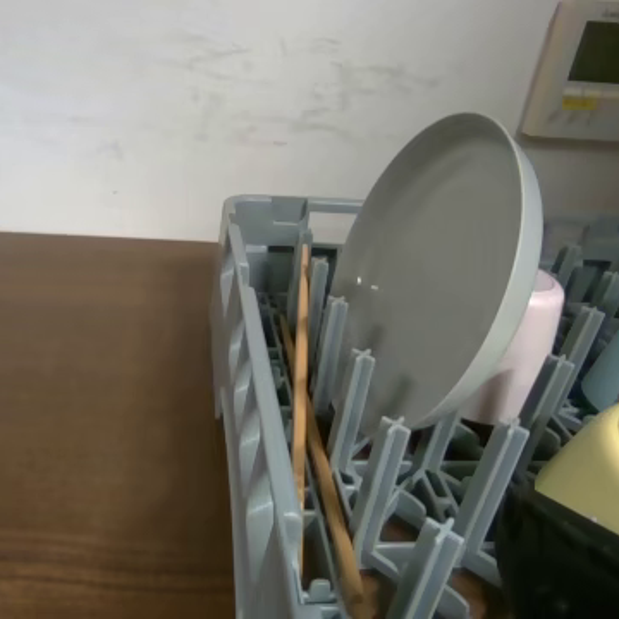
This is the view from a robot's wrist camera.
The distance separating the pink cup at <494, 404> from the fingertips is 12 inches.
The straight-line distance between the gripper tips and the plate at <435, 269> is 10 inches.
